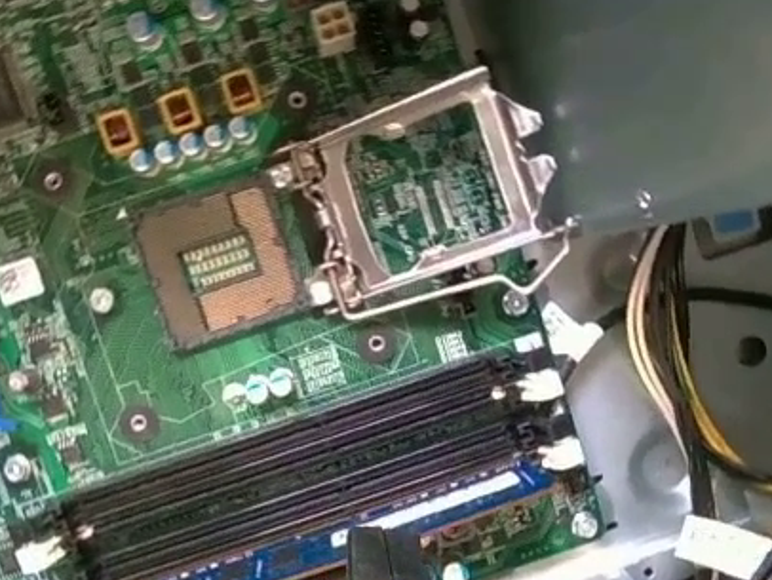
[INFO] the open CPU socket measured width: 4.0 cm
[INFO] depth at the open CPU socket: 22.1 cm
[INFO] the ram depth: 20.4 cm
